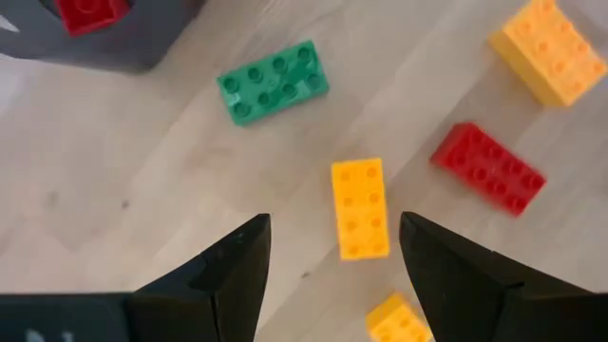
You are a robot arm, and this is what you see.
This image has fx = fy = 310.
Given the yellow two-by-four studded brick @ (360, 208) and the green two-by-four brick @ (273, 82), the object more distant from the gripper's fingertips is the green two-by-four brick.
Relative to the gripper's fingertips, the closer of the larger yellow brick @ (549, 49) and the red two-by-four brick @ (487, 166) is the red two-by-four brick.
